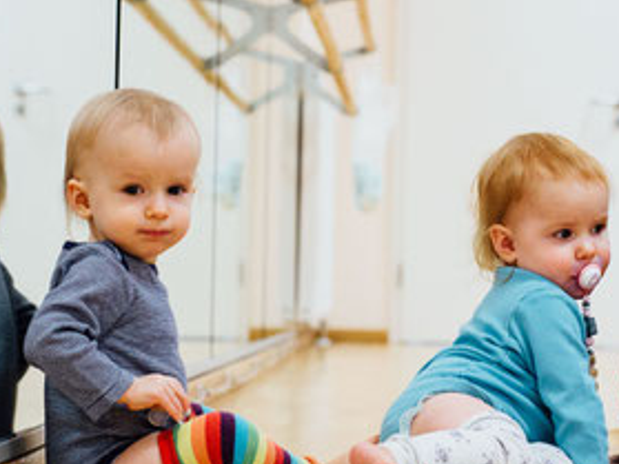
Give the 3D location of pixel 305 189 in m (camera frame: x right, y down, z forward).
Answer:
(-0.01, -0.15, 4.93)

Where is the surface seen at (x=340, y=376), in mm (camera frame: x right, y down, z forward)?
(81, 370, 3537)

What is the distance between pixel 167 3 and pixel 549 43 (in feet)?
10.5

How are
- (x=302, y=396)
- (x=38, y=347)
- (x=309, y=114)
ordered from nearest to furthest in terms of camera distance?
(x=38, y=347) → (x=302, y=396) → (x=309, y=114)

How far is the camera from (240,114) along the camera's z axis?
11.7ft

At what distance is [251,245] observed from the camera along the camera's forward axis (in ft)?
12.5

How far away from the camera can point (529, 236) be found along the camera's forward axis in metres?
1.55

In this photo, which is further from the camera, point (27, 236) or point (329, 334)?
point (329, 334)

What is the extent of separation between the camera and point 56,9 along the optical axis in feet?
6.78

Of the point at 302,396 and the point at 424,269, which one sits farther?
the point at 424,269

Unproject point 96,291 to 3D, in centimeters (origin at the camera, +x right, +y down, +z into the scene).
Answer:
(-22, 6, 142)

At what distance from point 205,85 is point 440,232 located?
2.70 m

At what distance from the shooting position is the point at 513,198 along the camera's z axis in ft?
5.13

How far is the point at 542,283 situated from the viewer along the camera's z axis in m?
1.53

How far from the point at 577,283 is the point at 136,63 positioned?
88 cm

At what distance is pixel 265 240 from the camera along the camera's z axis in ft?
13.4

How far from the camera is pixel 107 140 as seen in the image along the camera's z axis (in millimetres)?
1472

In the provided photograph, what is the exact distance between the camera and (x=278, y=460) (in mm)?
1439

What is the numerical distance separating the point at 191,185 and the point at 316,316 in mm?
3463

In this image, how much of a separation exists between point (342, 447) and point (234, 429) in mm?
613

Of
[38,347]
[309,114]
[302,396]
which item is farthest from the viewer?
[309,114]

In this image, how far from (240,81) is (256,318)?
716 millimetres

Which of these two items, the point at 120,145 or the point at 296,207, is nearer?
the point at 120,145
